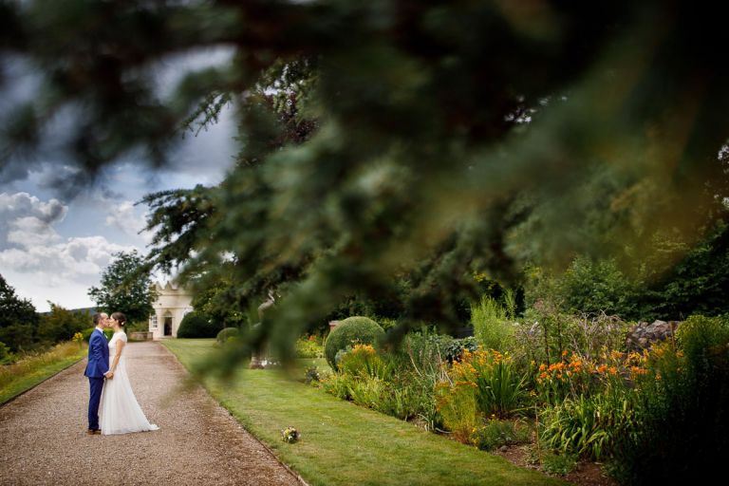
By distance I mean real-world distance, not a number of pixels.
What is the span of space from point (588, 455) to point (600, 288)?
12.1 meters

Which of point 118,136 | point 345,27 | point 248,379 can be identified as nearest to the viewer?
point 345,27

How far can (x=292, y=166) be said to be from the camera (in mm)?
1355

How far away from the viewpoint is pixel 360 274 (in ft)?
4.25

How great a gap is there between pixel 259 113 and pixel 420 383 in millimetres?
6976

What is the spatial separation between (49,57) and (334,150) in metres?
0.62

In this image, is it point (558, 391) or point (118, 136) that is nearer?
point (118, 136)

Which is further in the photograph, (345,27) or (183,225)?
(183,225)

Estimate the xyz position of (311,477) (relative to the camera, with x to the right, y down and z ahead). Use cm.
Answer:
(-54, 239, 536)

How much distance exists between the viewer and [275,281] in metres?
2.04

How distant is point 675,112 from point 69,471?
684cm

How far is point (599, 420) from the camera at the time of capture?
215 inches

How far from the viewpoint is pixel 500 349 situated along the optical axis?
28.3 ft

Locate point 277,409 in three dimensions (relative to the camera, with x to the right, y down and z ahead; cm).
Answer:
(-148, 284, 898)

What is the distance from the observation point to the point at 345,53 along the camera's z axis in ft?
3.43

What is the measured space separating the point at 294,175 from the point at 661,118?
80 centimetres

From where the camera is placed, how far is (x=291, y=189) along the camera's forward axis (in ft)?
4.28

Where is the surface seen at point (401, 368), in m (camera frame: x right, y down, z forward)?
(0.69, 2.30, 9.65)

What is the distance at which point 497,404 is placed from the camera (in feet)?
23.2

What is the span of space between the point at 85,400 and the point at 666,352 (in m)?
10.5

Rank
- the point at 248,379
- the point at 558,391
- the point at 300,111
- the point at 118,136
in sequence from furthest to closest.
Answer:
the point at 248,379
the point at 558,391
the point at 300,111
the point at 118,136

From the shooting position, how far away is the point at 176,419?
27.8 feet

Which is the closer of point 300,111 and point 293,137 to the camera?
point 300,111
